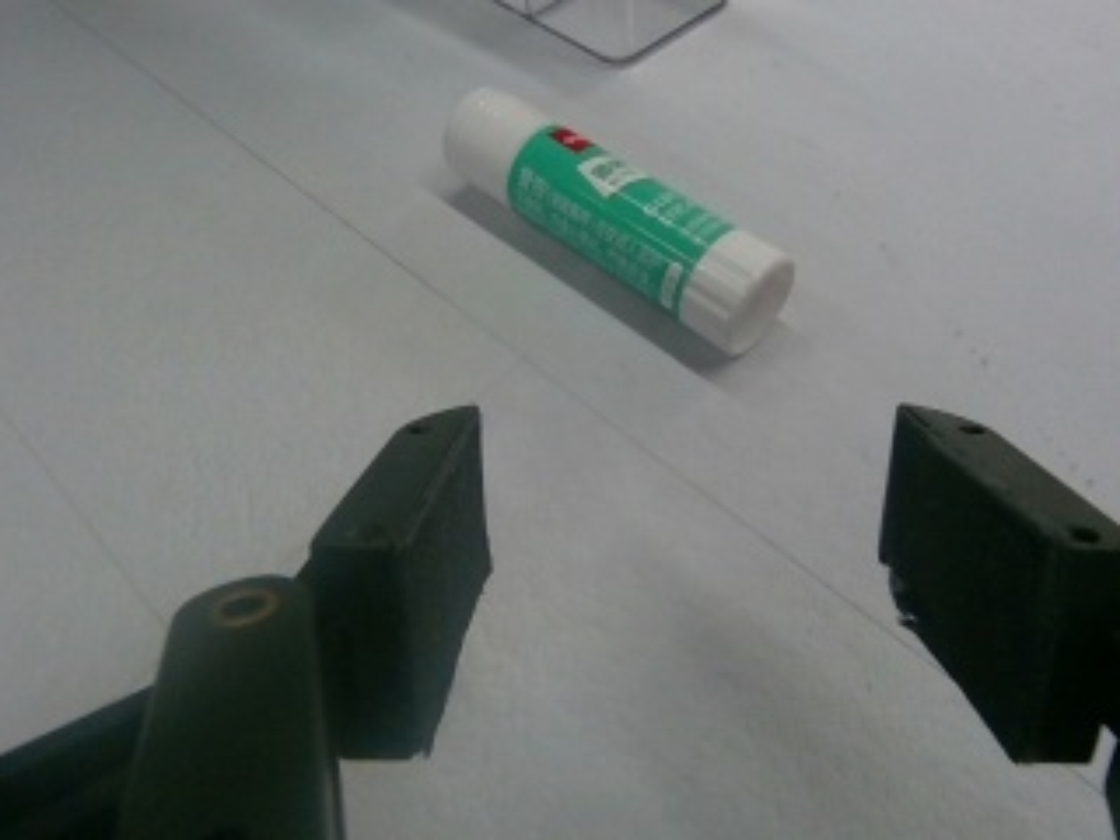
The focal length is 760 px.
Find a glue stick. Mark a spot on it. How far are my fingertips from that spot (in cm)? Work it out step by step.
Where the fingertips would meet: at (678, 463), depth ≈ 11.2 cm
Glue stick: at (614, 215), depth ≈ 17.5 cm
Ahead = object depth - fingertip depth = 17.5 - 11.2 = 6.3 cm
Right of the fingertips ≈ -1.0 cm
Down from the fingertips ≈ -5.3 cm
Total distance = sqrt(ahead^2 + right^2 + down^2) = sqrt(6.3^2 + (-1.0)^2 + (-5.3)^2) = 8.3 cm
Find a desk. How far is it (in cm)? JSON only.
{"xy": [141, 316], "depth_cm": 19.2}
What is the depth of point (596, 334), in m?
0.186
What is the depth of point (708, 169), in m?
0.217
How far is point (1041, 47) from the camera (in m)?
0.246
